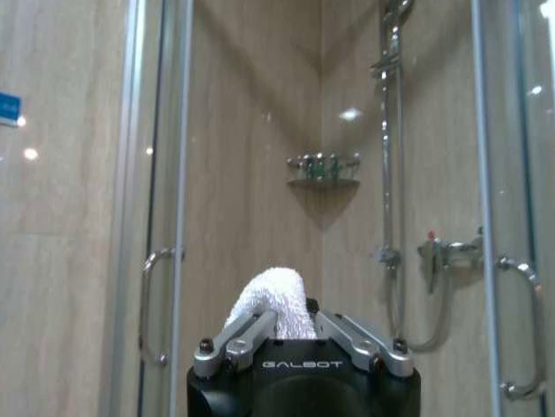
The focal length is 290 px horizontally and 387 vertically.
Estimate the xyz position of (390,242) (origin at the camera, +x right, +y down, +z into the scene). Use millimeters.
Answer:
(413, 93, 1057)

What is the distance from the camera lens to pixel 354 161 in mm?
1233

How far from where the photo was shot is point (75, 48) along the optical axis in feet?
2.76

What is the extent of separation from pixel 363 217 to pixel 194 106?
715 mm

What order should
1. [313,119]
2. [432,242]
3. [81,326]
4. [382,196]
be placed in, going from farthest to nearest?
[313,119], [382,196], [432,242], [81,326]

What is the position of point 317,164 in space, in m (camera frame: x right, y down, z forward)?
(0.175, -0.142, 1.269)

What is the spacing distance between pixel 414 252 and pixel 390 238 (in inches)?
3.73

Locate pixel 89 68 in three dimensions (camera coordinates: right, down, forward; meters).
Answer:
(-0.557, -0.309, 0.856)

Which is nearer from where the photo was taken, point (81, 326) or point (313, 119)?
point (81, 326)

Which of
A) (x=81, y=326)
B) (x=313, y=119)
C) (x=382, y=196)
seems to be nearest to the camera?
(x=81, y=326)

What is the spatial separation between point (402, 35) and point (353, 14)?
0.29 metres

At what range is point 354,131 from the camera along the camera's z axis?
1247 millimetres

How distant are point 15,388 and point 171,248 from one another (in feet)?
1.79

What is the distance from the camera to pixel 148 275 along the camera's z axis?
0.51 meters

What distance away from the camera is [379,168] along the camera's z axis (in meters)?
1.13

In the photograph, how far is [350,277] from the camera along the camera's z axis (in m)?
1.18

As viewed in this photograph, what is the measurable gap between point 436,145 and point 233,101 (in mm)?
741

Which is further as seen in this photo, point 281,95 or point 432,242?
point 281,95

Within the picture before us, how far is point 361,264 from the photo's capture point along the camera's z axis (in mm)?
1146

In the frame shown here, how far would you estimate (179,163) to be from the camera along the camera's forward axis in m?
0.54

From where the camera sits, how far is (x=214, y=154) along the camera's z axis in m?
1.07

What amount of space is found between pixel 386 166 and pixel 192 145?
0.71 m

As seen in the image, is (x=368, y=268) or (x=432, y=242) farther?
(x=368, y=268)
